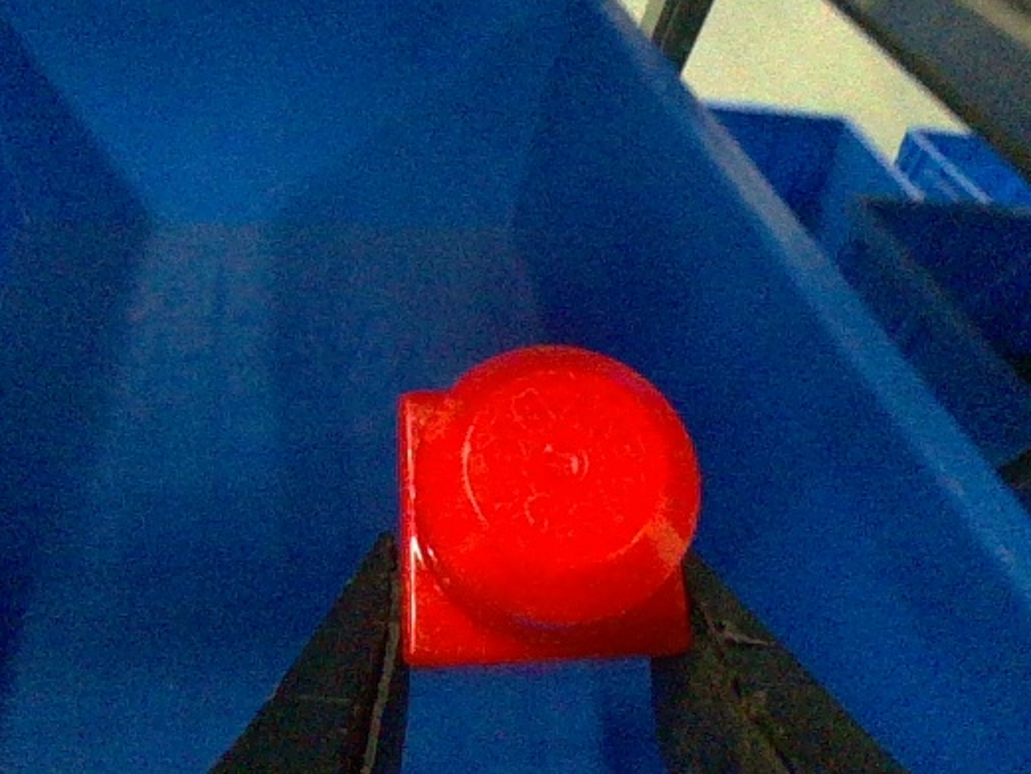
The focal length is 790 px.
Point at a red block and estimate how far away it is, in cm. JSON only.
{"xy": [543, 505], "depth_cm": 7.9}
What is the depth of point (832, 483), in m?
0.229
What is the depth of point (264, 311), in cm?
45.4
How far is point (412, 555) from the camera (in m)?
0.080
